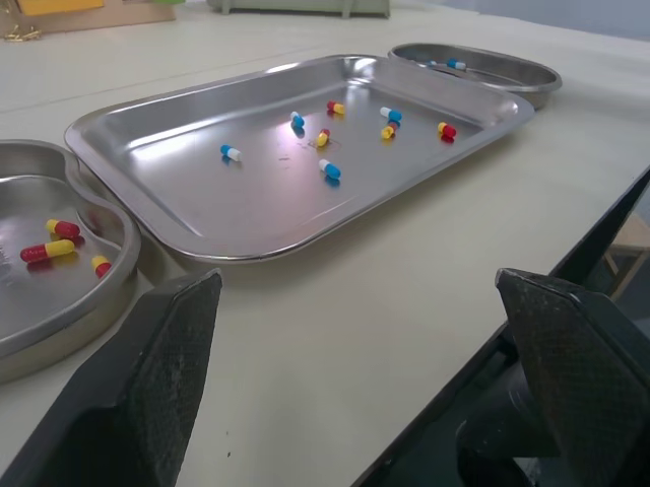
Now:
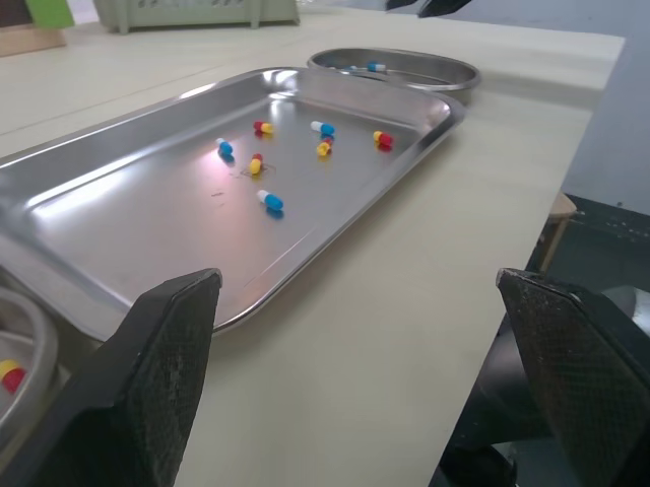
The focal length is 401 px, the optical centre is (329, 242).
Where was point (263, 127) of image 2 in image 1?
[335, 107]
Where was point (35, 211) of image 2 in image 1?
[133, 152]
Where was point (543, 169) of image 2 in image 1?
[605, 178]
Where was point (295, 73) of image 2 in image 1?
[373, 62]
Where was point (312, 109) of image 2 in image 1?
[384, 96]
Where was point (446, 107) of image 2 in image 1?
[515, 106]
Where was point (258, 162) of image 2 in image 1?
[325, 137]
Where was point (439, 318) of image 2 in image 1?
[462, 288]
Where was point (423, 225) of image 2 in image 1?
[467, 210]
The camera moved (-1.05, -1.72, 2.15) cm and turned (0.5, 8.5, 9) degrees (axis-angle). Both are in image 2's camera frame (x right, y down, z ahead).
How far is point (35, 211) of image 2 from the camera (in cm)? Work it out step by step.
In image 1: (133, 152)
Lens distortion: too large to triangulate
Estimated depth ≈ 23.5 cm
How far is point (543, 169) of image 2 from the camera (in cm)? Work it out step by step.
In image 1: (605, 178)
Lens distortion: small
With the camera's turn undone = (605, 178) rotated by (-0.5, -8.5, -9) degrees = (513, 152)
Disparity in x = 513 − 543 = -30 px
Pixels from centre = 513 − 329 = 184 px
Depth = (focal length × move right − pixels from centre × move ahead) ÷ disparity = (401 × (-1.05) − 184 × 2.15) ÷ (-30) = (-421.05 − 395.6) ÷ (-30) = -816.65 ÷ (-30) = 27.2 cm
